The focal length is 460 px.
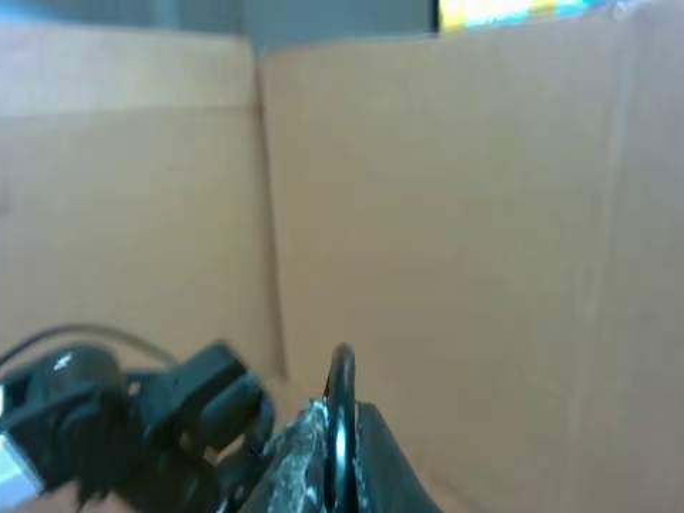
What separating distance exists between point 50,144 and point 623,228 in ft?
2.856

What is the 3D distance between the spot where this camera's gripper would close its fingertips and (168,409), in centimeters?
25.8

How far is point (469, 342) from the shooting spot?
71.0 centimetres

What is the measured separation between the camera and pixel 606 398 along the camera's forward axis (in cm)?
56.7

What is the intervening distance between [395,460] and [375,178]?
0.719 m

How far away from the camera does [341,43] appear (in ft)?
2.453

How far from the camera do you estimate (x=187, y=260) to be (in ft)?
3.280

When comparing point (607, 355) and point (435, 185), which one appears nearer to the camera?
point (607, 355)

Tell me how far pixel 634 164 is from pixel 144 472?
1.722ft

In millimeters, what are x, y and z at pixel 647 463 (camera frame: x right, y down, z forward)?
(372, 252, 550)

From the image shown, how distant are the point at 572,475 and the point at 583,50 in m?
0.551

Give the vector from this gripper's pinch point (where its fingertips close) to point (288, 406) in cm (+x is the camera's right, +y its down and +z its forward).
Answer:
(-12.5, 31.5, 98.3)

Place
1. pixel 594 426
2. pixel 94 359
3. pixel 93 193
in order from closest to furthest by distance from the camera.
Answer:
pixel 94 359
pixel 594 426
pixel 93 193

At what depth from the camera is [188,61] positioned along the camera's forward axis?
92.6 cm

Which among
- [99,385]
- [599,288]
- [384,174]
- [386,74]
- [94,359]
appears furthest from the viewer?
[384,174]

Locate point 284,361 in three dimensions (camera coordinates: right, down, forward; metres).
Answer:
(-0.149, 0.272, 1.206)

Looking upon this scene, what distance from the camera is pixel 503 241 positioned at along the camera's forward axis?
61.6cm

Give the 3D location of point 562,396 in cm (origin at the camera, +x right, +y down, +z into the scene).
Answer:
(29.6, 18.8, 61.3)

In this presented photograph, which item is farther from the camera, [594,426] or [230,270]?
[230,270]

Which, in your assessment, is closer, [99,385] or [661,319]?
[99,385]

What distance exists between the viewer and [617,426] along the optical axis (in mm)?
566

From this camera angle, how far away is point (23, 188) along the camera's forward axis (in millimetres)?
774

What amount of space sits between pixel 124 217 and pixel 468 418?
2.387 ft

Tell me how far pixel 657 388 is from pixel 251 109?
90.5 cm

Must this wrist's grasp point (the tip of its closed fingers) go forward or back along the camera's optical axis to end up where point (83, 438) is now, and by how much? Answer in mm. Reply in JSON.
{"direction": "forward", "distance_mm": 177}

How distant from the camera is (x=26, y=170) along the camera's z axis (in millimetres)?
772

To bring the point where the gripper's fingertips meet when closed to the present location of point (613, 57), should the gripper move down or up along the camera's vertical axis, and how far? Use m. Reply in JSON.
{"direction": "up", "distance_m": 0.238}
